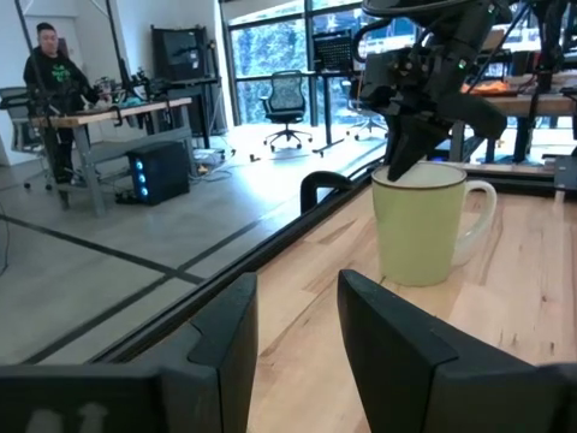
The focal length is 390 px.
Please tell me the depth of the spot at <25, 251> as seen from the camera. Reply in plain English.

Somewhere near 261cm.

distance from the spot at <173, 214> to the spot at <468, 324>? Reply in plain English.

Roughly 296cm in a straight line.

Based on this photo, what's the distance between the spot at <45, 142> and the spot at <25, 251>? Reply in plain English.

Roughly 111cm in a straight line.

i need the depth for the spot at <45, 142>
Reply in plain English.

I'd say 322cm.

